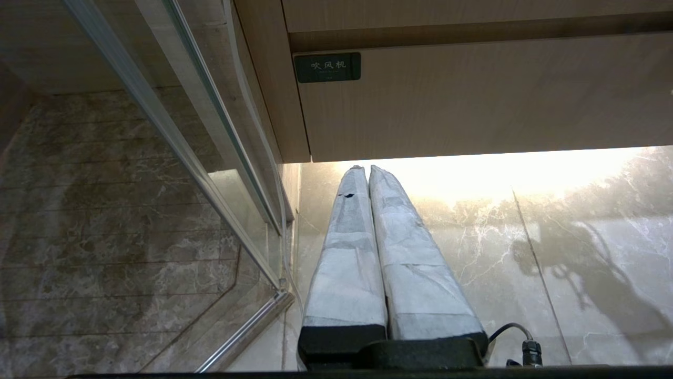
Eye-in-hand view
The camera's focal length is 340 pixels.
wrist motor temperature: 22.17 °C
how far away is the spot at pixel [83, 71] from the camera in this shot
(Unit: centimeters)

85.4 cm.

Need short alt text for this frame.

Wrapped gripper fingers near a wooden cabinet and tiled wall

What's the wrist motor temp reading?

The wrist motor temperature reads 22.17 °C.

Let me know the depth of the label at pixel [326, 67]. (Unit: centimeters)

46.1 cm.

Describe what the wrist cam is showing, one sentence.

Two gripper fingers wrapped in pale material point toward a wooden cabinet panel with a small dark label, with a lit marble-look tiled wall below it and a glass partition on the left.

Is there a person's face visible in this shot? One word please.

No

